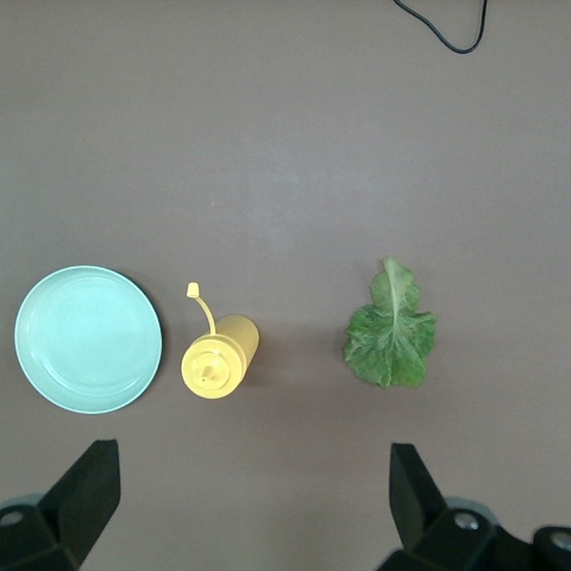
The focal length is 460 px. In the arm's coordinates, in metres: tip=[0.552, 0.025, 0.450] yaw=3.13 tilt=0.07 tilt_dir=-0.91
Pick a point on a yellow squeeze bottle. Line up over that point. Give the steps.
Yellow squeeze bottle: at (217, 362)
Spot straight below the gripper: (294, 312)
Gap right in the image: about -0.071 m
Gap up in the image: about -0.029 m
Image right, in the arm's axes = (cos(yaw), sin(yaw)) = (cos(3.13), sin(3.13)) = (-1.000, 0.012)
Image up, in the arm's axes = (-sin(yaw), cos(yaw)) = (-0.012, -1.000)
Move = gap right * image right + gap up * image up = -0.071 * (-1.000, 0.012) + (-0.029) * (-0.012, -1.000) = (0.071, 0.028) m
Target = tip + move = (0.552, 0.025) + (0.071, 0.028) = (0.623, 0.053) m
Length of the move = sqrt(0.071^2 + 0.028^2) = 0.076 m
Already lined up (within 0.02 m)? 0.076 >= 0.02, so no
